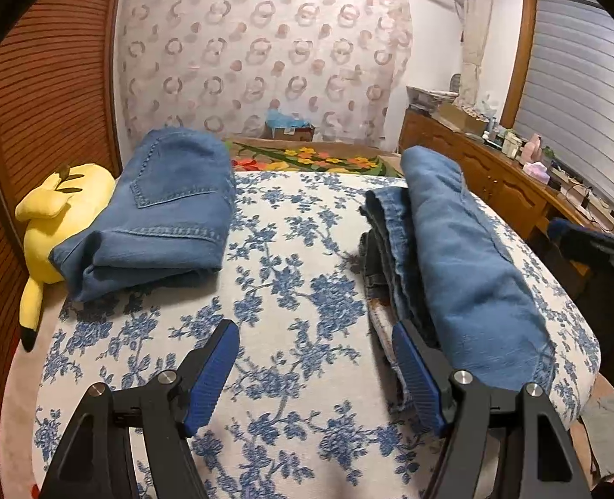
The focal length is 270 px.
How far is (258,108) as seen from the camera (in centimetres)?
179.1

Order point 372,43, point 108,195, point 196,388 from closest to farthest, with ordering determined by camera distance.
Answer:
point 196,388 < point 108,195 < point 372,43

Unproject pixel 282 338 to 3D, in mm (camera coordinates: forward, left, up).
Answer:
(198, 19, -69)

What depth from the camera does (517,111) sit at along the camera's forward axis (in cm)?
127.7

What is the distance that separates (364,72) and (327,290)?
6.836 ft

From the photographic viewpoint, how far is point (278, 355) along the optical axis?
186 mm

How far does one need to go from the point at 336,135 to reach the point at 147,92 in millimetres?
1562

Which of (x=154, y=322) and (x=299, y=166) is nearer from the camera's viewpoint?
(x=154, y=322)

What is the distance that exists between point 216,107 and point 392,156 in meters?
1.304

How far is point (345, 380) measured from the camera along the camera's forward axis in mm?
176

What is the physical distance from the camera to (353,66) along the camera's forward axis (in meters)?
1.673

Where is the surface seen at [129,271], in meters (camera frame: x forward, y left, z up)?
(0.177, 0.141, -0.016)

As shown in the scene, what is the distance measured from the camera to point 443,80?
1.773 m

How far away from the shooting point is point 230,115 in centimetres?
177.3

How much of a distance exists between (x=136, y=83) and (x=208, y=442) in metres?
2.245

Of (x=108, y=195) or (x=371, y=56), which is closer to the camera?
(x=108, y=195)

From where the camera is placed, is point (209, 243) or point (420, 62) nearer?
point (209, 243)

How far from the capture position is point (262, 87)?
5.554 ft

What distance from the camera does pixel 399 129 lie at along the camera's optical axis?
81.33 inches

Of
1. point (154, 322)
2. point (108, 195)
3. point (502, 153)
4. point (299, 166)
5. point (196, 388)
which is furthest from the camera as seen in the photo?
point (502, 153)

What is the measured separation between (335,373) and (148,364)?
140 millimetres

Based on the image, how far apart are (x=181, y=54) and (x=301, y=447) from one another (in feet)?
7.107

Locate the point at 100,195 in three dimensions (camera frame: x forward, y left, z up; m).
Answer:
(0.511, 0.518, 0.140)
